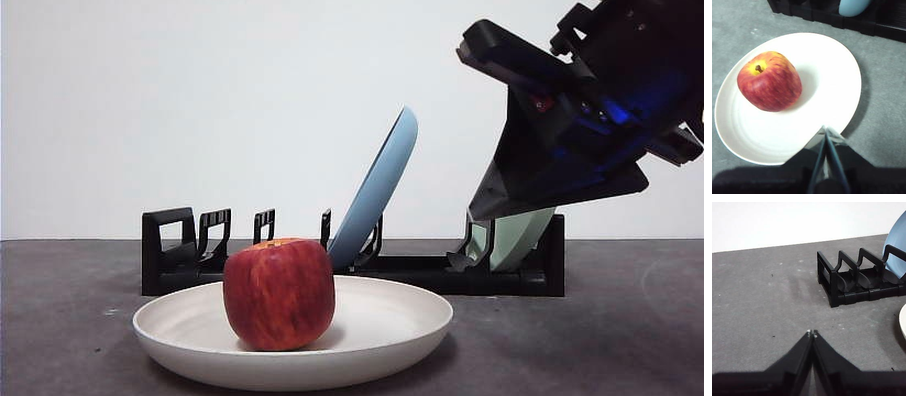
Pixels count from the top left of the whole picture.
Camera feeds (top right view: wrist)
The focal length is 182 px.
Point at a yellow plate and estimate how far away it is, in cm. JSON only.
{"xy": [827, 72], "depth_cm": 26.9}
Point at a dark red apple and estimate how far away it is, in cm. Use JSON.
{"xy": [769, 80], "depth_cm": 20.0}
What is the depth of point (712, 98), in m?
0.29
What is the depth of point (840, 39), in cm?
30.5
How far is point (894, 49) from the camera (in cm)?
27.2
